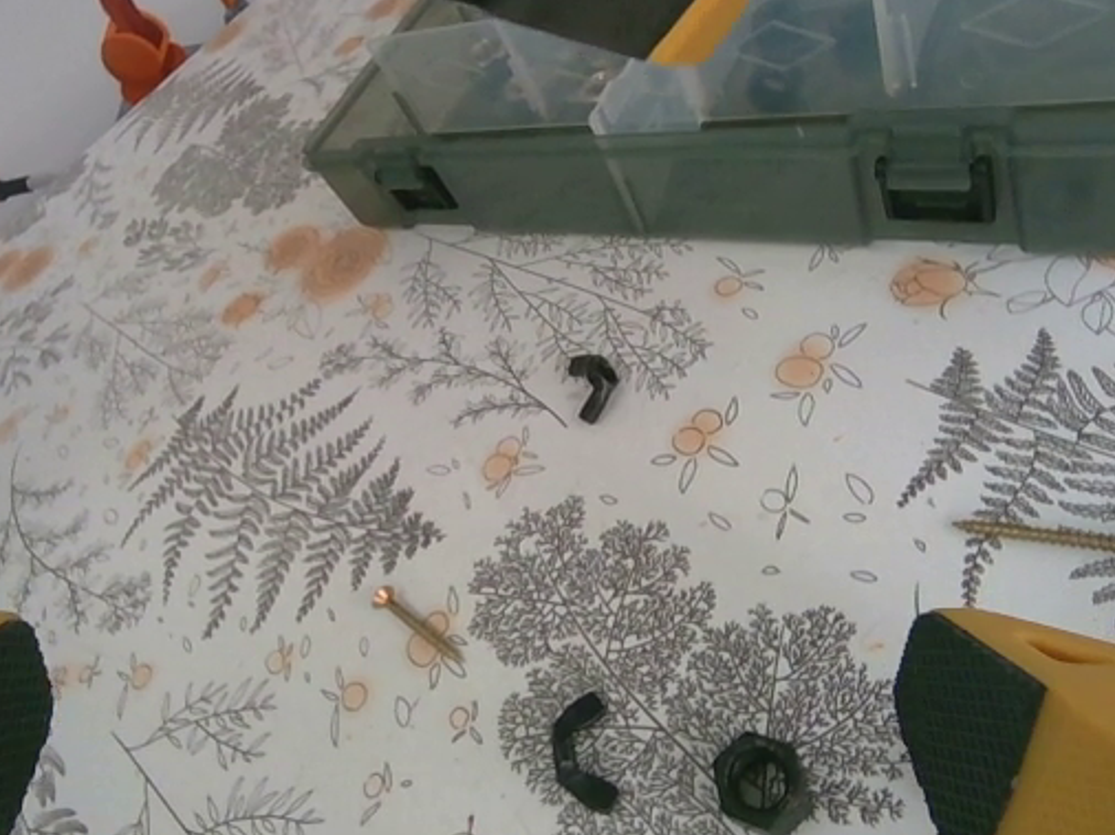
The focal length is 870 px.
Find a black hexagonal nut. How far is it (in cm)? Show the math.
Position in the image: (759, 774)
Edge pixels: (721, 800), (803, 772)
Apparent size = √((803 - 721)² + (800 - 772)²) = 87 px
True size ≈ 1.8 cm
Distance from the camera = focal length × true size / apparent size = 870 × 1.8 / 87 = 18.0 cm
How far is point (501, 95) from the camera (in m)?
0.38
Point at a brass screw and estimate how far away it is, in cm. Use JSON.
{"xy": [386, 602], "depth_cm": 25.8}
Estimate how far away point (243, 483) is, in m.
0.33
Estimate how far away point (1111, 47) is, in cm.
23.9
